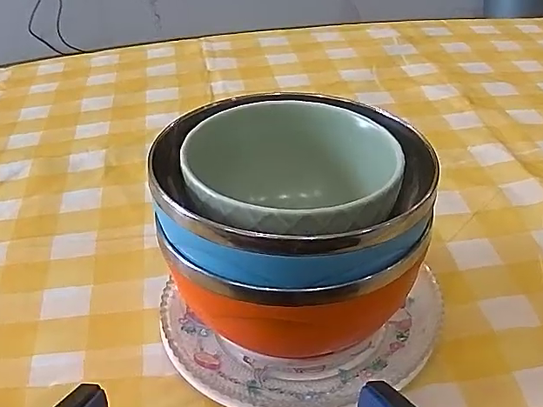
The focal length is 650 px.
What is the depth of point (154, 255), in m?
0.41
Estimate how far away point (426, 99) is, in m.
0.56
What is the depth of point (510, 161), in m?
0.47
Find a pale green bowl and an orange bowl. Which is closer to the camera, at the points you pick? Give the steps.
Pale green bowl: pixel (260, 165), depth ≈ 30.0 cm
Orange bowl: pixel (304, 330), depth ≈ 25.8 cm
Compare the depths: 25.8 < 30.0
Answer: orange bowl
